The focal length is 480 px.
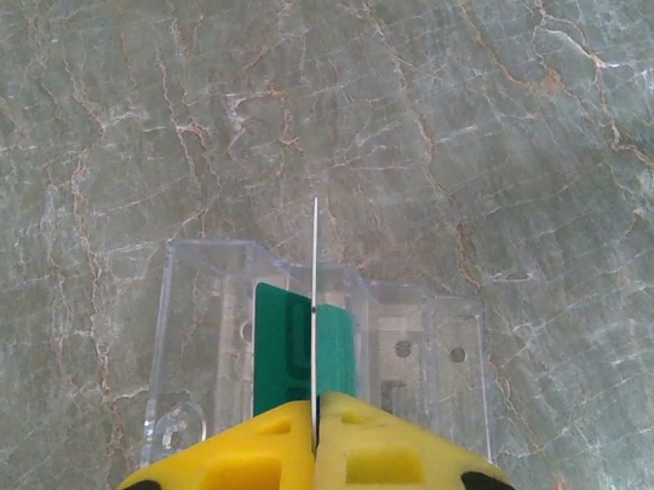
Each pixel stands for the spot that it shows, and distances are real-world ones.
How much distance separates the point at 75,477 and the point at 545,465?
19.5cm

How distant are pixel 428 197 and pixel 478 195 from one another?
24mm

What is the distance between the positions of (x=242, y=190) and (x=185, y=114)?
0.192ft

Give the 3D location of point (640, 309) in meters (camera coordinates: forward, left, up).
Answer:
(0.204, -0.134, -0.027)

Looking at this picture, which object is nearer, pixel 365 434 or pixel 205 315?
pixel 365 434

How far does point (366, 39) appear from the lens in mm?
263

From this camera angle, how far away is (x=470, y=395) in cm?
19.8

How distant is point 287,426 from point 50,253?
20.7 centimetres

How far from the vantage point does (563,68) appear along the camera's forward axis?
0.809 feet

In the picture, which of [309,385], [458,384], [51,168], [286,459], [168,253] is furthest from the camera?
[51,168]

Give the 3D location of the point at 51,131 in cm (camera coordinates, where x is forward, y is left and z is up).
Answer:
(26.1, 15.4, 6.3)

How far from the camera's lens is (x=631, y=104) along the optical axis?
0.237 metres

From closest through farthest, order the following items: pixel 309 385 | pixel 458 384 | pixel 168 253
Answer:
pixel 309 385 → pixel 458 384 → pixel 168 253

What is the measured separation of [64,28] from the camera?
285 mm

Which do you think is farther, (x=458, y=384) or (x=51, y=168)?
(x=51, y=168)

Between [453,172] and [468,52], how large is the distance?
73 mm

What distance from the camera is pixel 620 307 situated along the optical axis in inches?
8.08

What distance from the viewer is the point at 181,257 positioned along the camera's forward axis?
0.229 metres

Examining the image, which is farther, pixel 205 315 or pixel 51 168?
pixel 51 168

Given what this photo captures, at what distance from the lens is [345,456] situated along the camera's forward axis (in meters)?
0.068

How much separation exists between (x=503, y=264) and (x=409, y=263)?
4.2cm

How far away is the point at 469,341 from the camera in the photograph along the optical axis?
20.5 cm

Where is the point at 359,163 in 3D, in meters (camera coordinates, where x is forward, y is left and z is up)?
(0.238, -0.016, 0.040)
